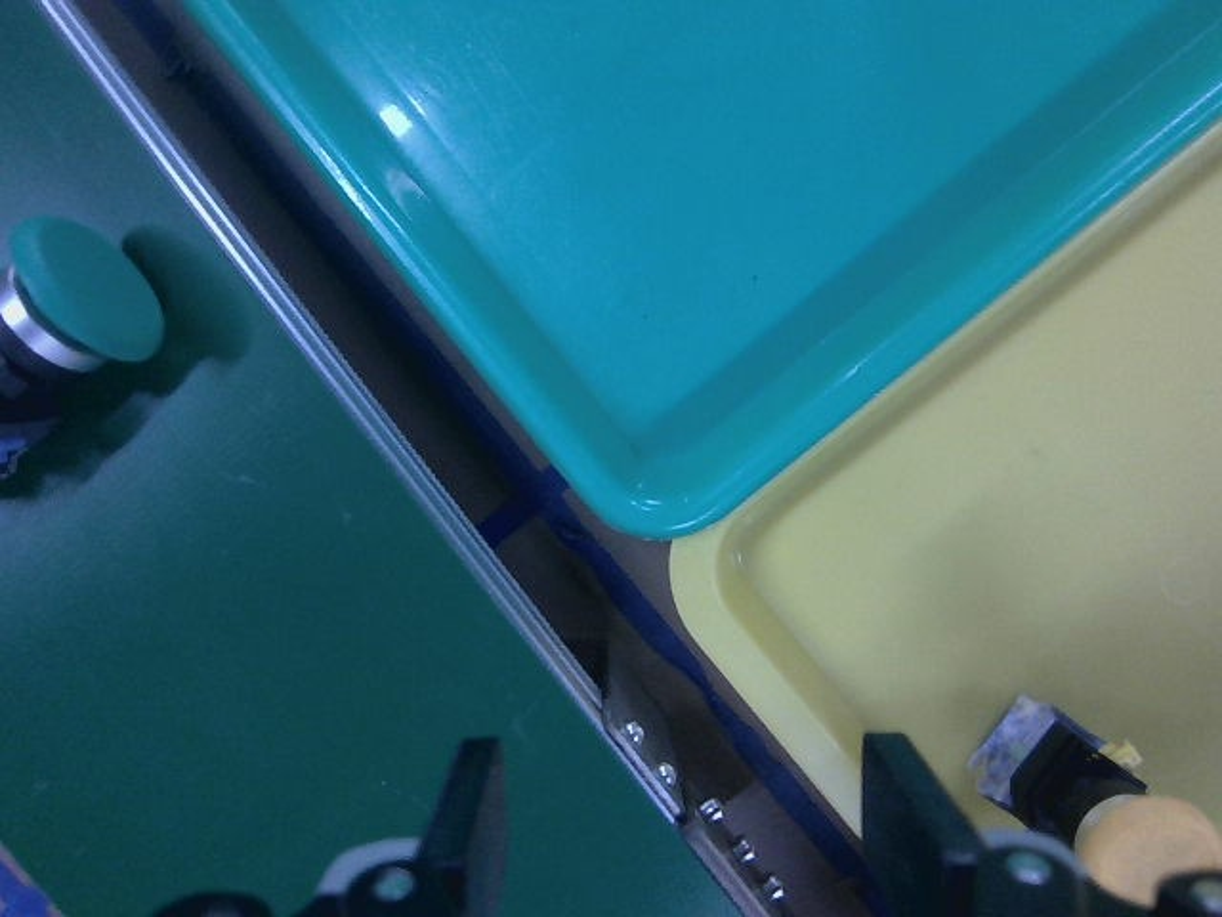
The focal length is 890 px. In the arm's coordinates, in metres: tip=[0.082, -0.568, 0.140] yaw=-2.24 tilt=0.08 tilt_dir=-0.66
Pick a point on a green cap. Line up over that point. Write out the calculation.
Green cap: pixel (90, 297)
Going straight down, the gripper lands at: (652, 615)
Offset right in the image ≈ -0.135 m
Offset up in the image ≈ 0.097 m
Image right, in the arm's axes = (cos(yaw), sin(yaw)) = (cos(-2.24), sin(-2.24)) = (-0.620, -0.784)
Image up, in the arm's axes = (-sin(yaw), cos(yaw)) = (0.784, -0.620)
Move = offset right * image right + offset up * image up = -0.135 * (-0.620, -0.784) + 0.097 * (0.784, -0.620) = (0.160, 0.046) m
Target = tip + move = (0.082, -0.568) + (0.160, 0.046) = (0.242, -0.522) m
Length of the move = sqrt(0.160^2 + 0.046^2) = 0.166 m
Lined up already (within 0.02 m)? 0.166 >= 0.02, so no
